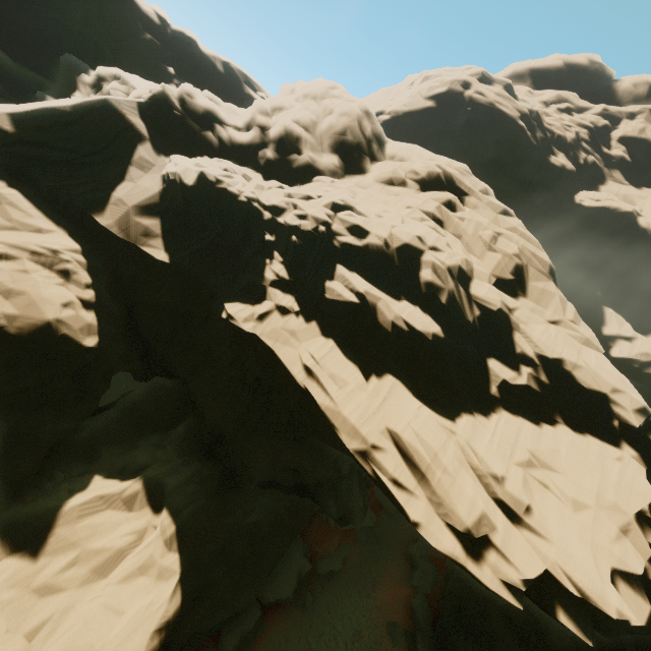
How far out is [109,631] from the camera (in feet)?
35.3

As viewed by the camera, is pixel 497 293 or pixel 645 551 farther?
pixel 497 293

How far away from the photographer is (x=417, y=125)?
57.1 m

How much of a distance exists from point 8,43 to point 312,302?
37711 millimetres

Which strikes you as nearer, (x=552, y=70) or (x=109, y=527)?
(x=109, y=527)

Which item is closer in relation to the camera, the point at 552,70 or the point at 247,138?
the point at 247,138

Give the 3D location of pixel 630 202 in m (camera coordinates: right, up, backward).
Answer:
(52.65, 21.18, -56.25)

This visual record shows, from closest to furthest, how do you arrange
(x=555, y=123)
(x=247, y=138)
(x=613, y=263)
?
(x=247, y=138) < (x=613, y=263) < (x=555, y=123)

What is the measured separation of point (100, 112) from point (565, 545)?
1123 inches

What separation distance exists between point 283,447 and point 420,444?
23.7ft

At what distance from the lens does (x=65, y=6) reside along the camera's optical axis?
29234 millimetres

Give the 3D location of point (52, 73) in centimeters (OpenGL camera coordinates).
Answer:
(-2598, 2395, -3097)

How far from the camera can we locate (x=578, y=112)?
66188mm

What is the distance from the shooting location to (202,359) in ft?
60.9

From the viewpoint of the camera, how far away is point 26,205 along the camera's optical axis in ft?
48.7

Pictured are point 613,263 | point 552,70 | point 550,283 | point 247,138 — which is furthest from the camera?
point 552,70

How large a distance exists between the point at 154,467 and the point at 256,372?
6.00m

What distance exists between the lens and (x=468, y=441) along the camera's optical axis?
1200cm

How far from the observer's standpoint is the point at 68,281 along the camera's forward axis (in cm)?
1443

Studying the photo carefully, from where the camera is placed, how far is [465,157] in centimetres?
5684

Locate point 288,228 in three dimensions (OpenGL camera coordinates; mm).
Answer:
(-1962, 5134, -17203)

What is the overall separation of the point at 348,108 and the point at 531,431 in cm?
2354

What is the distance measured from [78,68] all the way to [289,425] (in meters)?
35.8
